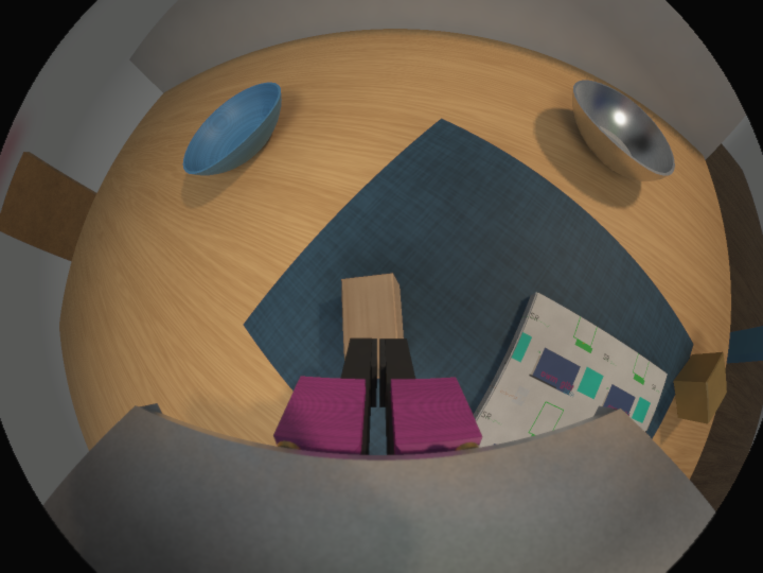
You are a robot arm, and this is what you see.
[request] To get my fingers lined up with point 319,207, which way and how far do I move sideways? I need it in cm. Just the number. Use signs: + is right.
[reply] -4.9
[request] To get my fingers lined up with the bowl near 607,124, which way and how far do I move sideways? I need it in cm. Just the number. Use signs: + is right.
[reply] 25.1
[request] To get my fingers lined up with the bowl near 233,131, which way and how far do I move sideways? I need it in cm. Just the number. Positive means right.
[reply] -19.5
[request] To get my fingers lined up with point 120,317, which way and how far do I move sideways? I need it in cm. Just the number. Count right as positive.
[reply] -41.6
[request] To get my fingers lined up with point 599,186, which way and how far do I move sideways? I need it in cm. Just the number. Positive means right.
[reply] 19.8
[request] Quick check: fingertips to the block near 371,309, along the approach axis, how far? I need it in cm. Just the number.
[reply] 3.0
